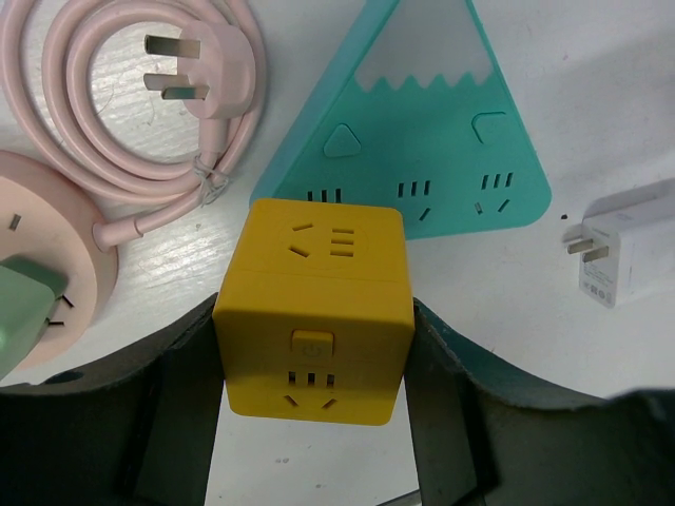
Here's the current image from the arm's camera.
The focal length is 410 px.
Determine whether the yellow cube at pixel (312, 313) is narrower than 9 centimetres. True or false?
true

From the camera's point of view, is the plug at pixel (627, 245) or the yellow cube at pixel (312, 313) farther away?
the plug

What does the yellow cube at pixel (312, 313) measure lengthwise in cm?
~7.8 centimetres

